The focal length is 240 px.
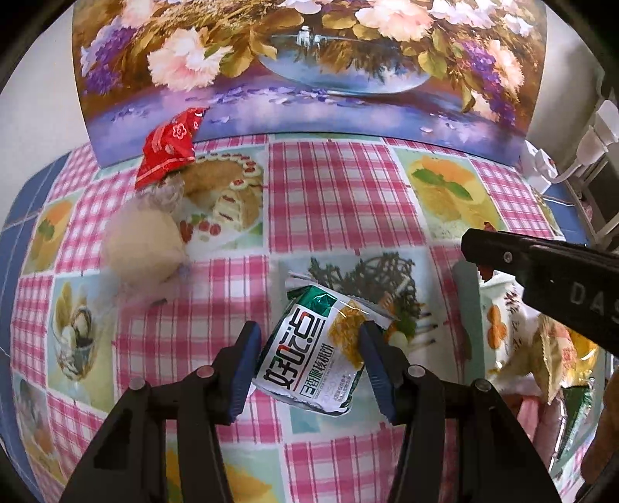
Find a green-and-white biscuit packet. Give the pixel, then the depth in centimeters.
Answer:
[310, 356], 11.1 centimeters

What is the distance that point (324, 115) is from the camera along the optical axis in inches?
8.13

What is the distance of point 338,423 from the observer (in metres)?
0.120

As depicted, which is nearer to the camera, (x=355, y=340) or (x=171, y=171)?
(x=355, y=340)

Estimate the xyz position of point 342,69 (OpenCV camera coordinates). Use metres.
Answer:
(0.033, -0.186, 0.167)

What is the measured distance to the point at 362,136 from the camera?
22.7 cm

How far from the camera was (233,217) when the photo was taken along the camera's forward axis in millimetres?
174

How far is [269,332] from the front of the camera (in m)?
0.142

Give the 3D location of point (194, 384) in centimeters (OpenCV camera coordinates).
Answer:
(-3.9, 4.1, 6.7)

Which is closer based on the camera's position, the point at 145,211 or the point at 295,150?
the point at 145,211

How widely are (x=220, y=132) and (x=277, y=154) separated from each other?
7.3 cm

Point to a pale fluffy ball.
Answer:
[143,248]

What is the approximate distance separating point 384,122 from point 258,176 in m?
0.148

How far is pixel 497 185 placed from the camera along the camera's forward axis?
21.8cm

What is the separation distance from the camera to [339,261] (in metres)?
0.164

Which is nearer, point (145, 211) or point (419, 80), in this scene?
point (145, 211)

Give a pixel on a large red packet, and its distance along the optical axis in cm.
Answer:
(168,155), 15.5 cm

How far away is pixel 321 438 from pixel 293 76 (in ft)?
0.947

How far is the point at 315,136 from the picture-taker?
22.1 centimetres

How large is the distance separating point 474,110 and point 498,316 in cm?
24.1
